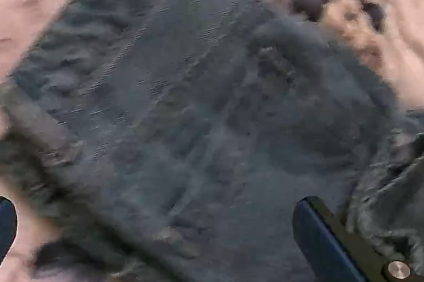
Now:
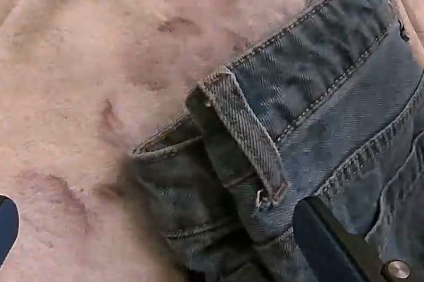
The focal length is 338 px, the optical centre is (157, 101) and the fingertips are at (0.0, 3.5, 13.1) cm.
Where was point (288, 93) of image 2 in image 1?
[59, 76]
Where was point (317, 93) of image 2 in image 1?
[91, 64]
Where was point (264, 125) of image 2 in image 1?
[44, 106]
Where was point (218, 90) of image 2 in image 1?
[4, 95]
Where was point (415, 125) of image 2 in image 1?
[249, 48]
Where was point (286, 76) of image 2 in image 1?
[57, 62]
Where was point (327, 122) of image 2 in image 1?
[113, 83]
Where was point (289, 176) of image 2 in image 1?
[80, 136]
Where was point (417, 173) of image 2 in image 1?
[269, 91]
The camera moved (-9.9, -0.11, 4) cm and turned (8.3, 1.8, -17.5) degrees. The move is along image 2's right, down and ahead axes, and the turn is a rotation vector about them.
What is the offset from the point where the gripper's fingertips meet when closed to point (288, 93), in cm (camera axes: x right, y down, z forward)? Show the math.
Match in image 1: (59, 76)
Lens distortion: small
With the camera's turn undone = (59, 76) rotated by (-8.3, -1.8, 17.5) degrees = (53, 94)
Shift in x = 53 − 288 = -235 px
Pixels from centre = 53 − 157 = -104 px
Depth = (focal length × move right − pixels from centre × move ahead) / shift = (338 × (-9.9) − (-104) × 4) / (-235) = (-3346.2 − (-416)) / (-235) = -2930.2 / (-235) = 12.5 cm
Right of the camera ≈ 5.1 cm
Down from the camera ≈ -0.3 cm
From the fingertips = (right, down, depth) − fingertips = (5.1, -0.3, 12.5) − (0.0, 3.5, 13.1) = (5.1, -3.8, -0.6) cm
Would the fingertips close on that exact spot? no
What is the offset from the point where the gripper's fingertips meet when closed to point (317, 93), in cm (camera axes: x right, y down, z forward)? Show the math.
Match in image 1: (91, 64)
Lens distortion: significant, but it mostly cancels in the depth
With the camera's turn undone = (91, 64) rotated by (-8.3, -1.8, 17.5) degrees = (88, 93)
Shift in x = 88 − 317 = -229 px
Pixels from centre = 88 − 157 = -69 px
Depth = (focal length × move right − pixels from centre × move ahead) / shift = (338 × (-9.9) − (-69) × 4) / (-229) = (-3346.2 − (-276)) / (-229) = -3070.2 / (-229) = 13.4 cm
Right of the camera ≈ 6.9 cm
Down from the camera ≈ -0.4 cm
From the fingertips = (right, down, depth) − fingertips = (6.9, -0.4, 13.4) − (0.0, 3.5, 13.1) = (6.9, -3.9, 0.3) cm
Would the fingertips close on that exact spot? no
